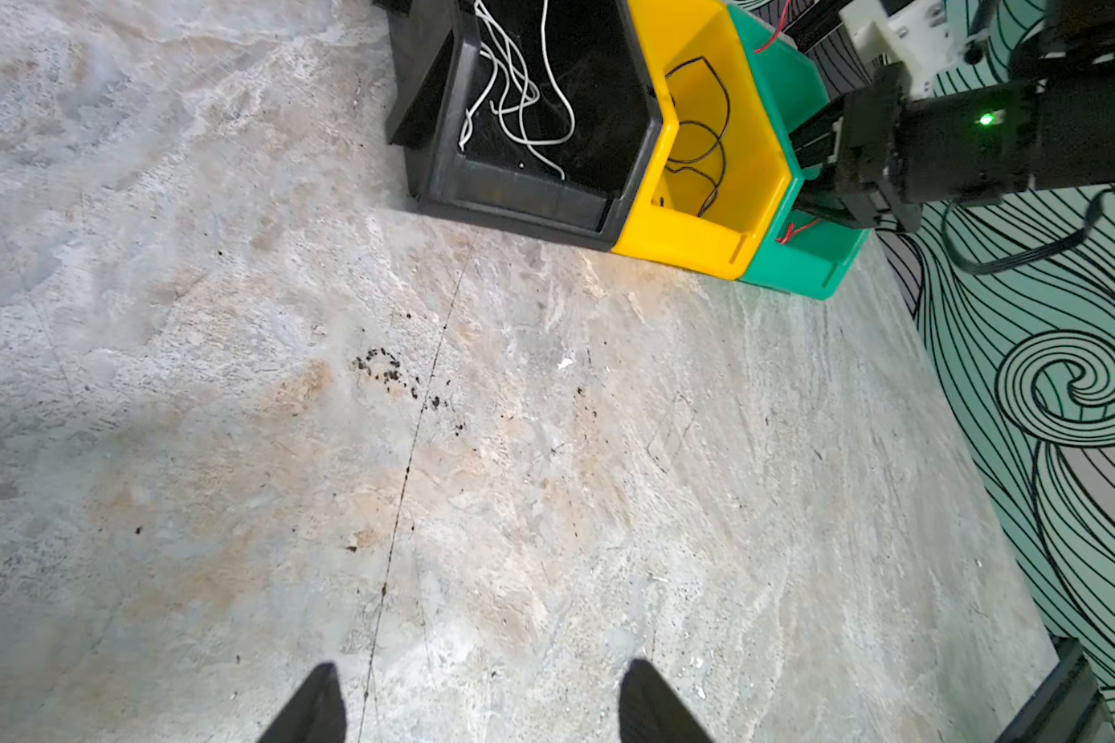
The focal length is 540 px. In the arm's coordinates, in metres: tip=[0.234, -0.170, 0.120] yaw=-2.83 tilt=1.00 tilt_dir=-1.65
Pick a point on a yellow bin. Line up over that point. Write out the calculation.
Yellow bin: pixel (671, 233)
Spot straight below the gripper: (303, 664)
Gap right in the picture: about 0.183 m
Gap up in the picture: about 0.212 m
Picture right, in the arm's axes = (cos(yaw), sin(yaw)) = (cos(-2.83), sin(-2.83)) = (-0.952, -0.307)
Picture up, in the arm's axes = (-sin(yaw), cos(yaw)) = (0.307, -0.952)
Move = gap right * picture right + gap up * picture up = 0.183 * (-0.952, -0.307) + 0.212 * (0.307, -0.952) = (-0.109, -0.258) m
Target = tip + move = (0.234, -0.170) + (-0.109, -0.258) = (0.125, -0.428) m
Distance to move = sqrt((-0.109)^2 + (-0.258)^2) = 0.280 m
Lined up before the move (within 0.02 m)? 0.280 >= 0.02, so no
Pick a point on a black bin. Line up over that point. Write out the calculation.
Black bin: pixel (586, 206)
Spot straight below the gripper: (303, 664)
Gap right in the picture: about 0.113 m
Gap up in the picture: about 0.201 m
Picture right, in the arm's axes = (cos(yaw), sin(yaw)) = (cos(-2.83), sin(-2.83)) = (-0.952, -0.307)
Picture up, in the arm's axes = (-sin(yaw), cos(yaw)) = (0.307, -0.952)
Move = gap right * picture right + gap up * picture up = 0.113 * (-0.952, -0.307) + 0.201 * (0.307, -0.952) = (-0.046, -0.226) m
Target = tip + move = (0.234, -0.170) + (-0.046, -0.226) = (0.188, -0.396) m
Distance to move = sqrt((-0.046)^2 + (-0.226)^2) = 0.231 m
Lined up before the move (within 0.02 m)? 0.231 >= 0.02, so no
